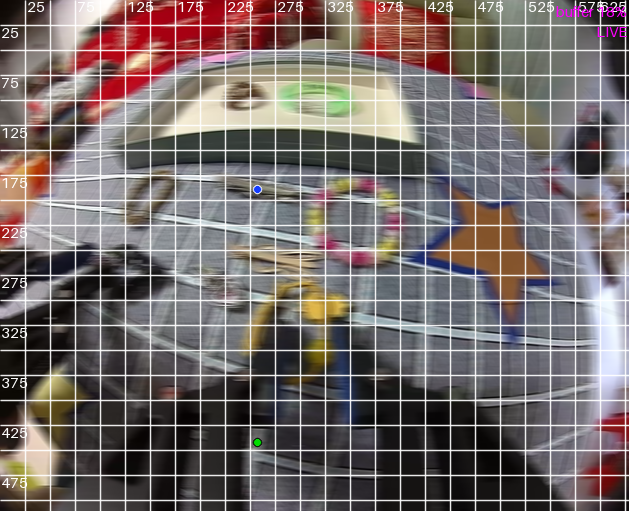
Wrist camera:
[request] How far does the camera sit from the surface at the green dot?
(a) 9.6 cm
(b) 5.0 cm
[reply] a
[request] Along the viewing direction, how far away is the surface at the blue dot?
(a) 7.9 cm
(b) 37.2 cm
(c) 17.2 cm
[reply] c
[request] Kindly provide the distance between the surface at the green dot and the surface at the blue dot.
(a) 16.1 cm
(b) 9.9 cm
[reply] a
